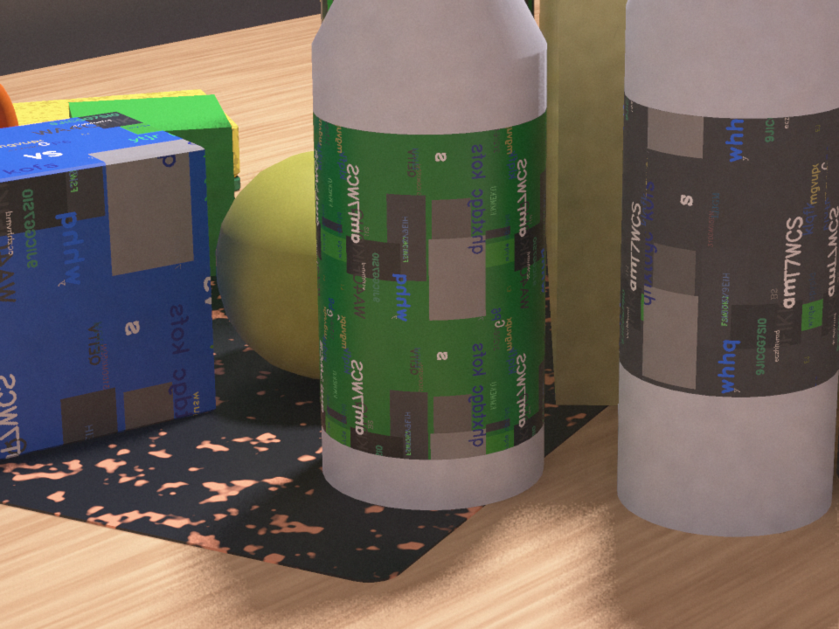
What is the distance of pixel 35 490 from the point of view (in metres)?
0.623

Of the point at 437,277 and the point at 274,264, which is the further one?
the point at 274,264

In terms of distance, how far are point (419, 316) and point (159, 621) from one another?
0.109m

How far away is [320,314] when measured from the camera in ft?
2.016

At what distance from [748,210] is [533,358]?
0.082 meters

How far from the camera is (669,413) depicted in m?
0.585

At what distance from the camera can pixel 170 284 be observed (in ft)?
2.169

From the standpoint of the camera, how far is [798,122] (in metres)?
0.556

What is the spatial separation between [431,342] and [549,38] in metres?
0.240

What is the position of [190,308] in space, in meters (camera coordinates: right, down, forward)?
(-0.070, -0.002, 0.667)

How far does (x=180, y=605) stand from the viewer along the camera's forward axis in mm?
553

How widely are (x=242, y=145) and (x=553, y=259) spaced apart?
0.324 metres

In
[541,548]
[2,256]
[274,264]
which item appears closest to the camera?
[541,548]

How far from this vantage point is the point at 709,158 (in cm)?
55.9

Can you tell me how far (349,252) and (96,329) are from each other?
99 millimetres

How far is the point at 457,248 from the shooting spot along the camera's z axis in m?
0.584

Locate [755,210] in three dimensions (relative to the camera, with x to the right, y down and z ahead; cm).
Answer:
(8.6, -2.6, 56.1)

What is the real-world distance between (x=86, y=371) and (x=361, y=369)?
0.322 ft

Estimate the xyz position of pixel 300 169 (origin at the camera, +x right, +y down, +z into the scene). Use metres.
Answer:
(-0.037, -0.045, 0.685)

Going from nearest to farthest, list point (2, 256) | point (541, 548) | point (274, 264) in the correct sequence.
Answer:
point (541, 548)
point (2, 256)
point (274, 264)

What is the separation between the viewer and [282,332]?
67.7 cm

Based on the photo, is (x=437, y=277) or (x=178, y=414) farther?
(x=178, y=414)

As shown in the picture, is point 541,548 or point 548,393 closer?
point 541,548
